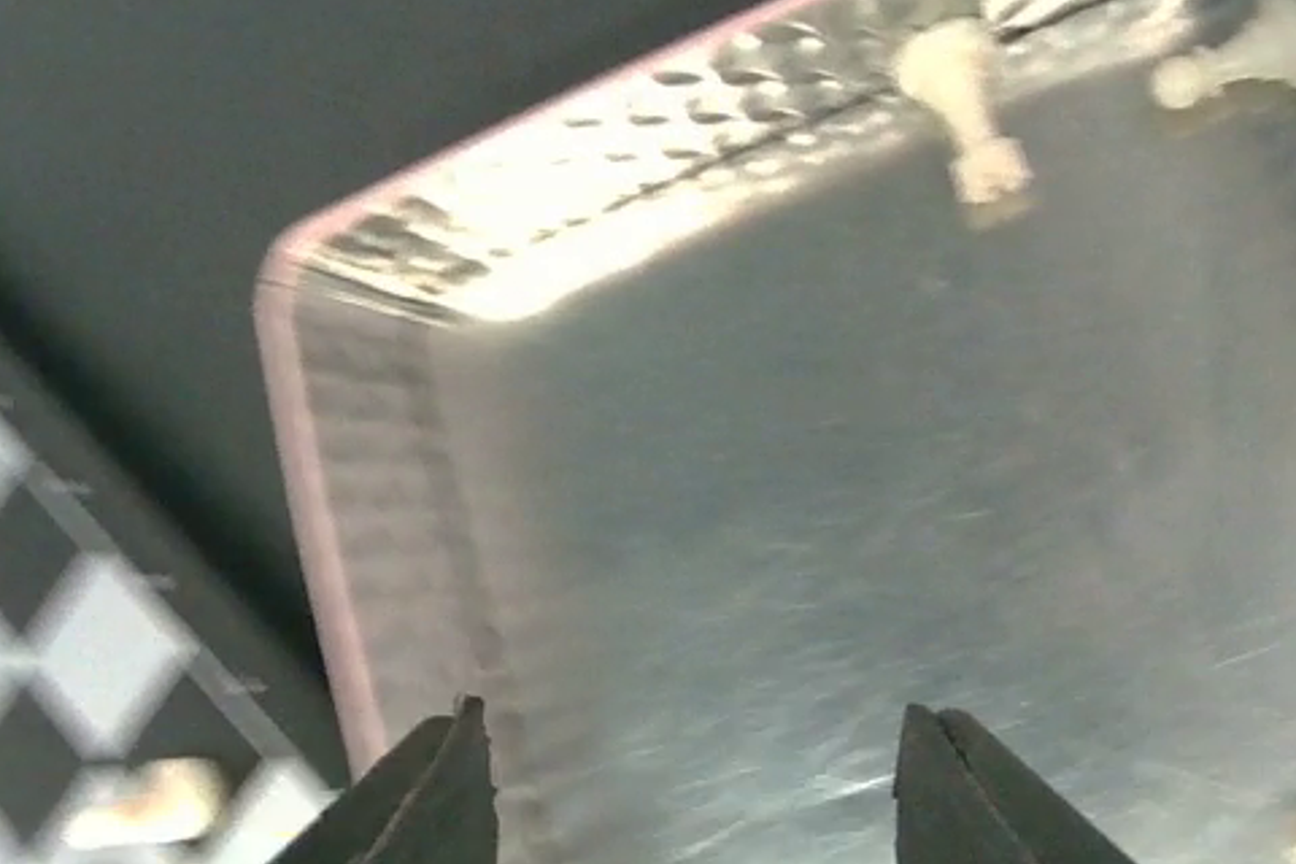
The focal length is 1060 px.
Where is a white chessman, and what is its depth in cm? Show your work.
Location: (949, 63)
Edges: (930, 31), (1012, 195)
Apparent size = √((1012 - 930)² + (195 - 31)²) = 183 px
Real size ≈ 3.1 cm
Depth = focal length · real size / apparent size = 1060 · 3.1 / 183 = 18.0 cm
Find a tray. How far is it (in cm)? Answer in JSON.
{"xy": [708, 446], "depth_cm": 20.0}
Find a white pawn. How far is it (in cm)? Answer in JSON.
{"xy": [1278, 47], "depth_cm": 16.3}
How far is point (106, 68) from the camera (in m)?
0.262
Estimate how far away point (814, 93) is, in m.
0.187
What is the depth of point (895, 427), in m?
0.189
